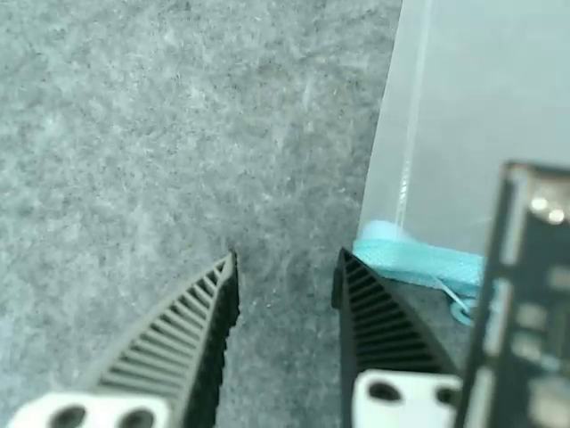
From the viewpoint of this photo, the point at column 23, row 253 is 7 inches away.
The depth of the point at column 340, row 224 is 7 inches.
From the lens, the point at column 193, row 139 is about 7 inches away.
Looking through the camera, the point at column 280, row 297 is about 6 inches away.
